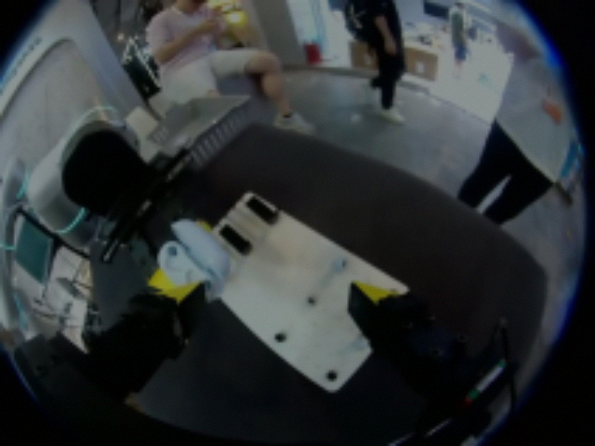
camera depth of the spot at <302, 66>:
254 cm.
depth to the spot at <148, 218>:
14 cm.
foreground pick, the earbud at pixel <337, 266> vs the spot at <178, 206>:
The spot at <178, 206>.
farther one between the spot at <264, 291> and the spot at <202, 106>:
The spot at <202, 106>.
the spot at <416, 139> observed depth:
127 cm.
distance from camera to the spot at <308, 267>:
25 cm.
